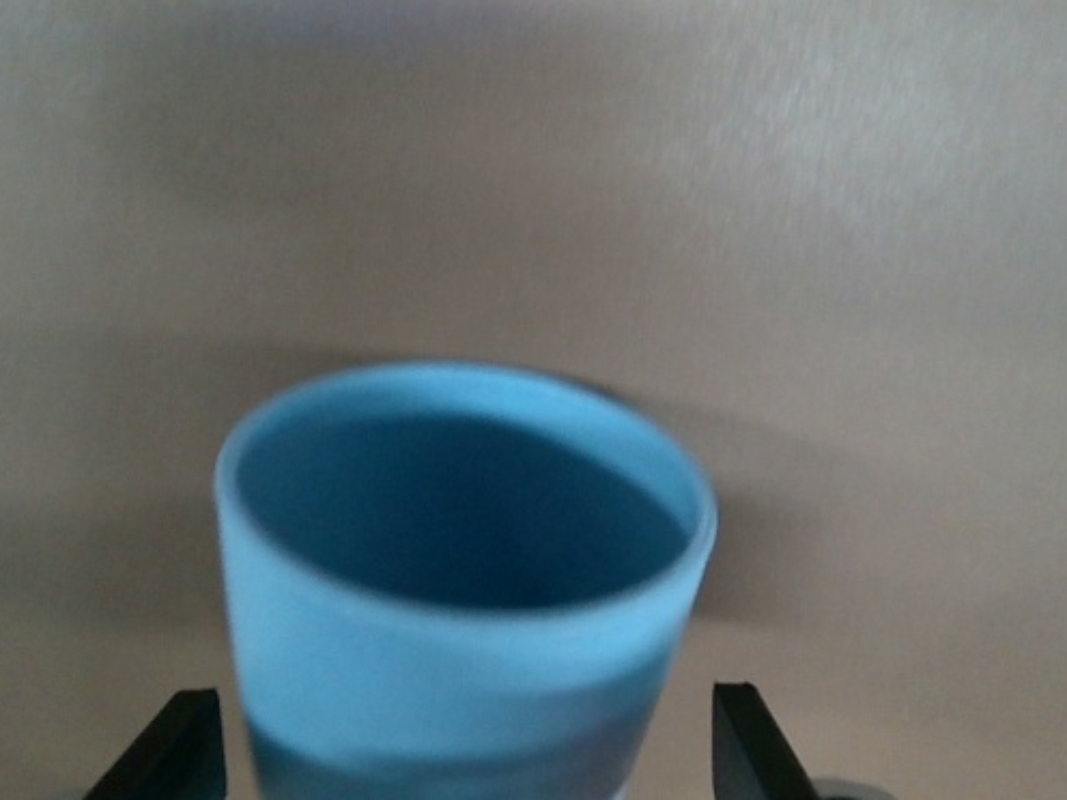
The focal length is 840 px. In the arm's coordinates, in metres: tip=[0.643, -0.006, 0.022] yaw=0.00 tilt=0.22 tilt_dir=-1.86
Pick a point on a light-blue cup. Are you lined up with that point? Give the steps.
Light-blue cup: at (467, 545)
Spot straight below the gripper: (469, 699)
Error right in the image ≈ -0.001 m
Error up in the image ≈ 0.023 m
Image right, in the arm's axes = (cos(yaw), sin(yaw)) = (cos(0.00), sin(0.00)) = (1.000, 0.000)
Image up, in the arm's axes = (-sin(yaw), cos(yaw)) = (0.000, 1.000)
Move = error right * image right + error up * image up = -0.001 * (1.000, 0.000) + 0.023 * (0.000, 1.000) = (-0.001, 0.023) m
Goal = tip + move = (0.643, -0.006) + (-0.001, 0.023) = (0.642, 0.017) m
Distance to move = sqrt((-0.001)^2 + 0.023^2) = 0.023 m
Lined up (within 0.02 m)? 0.023 >= 0.02, so no
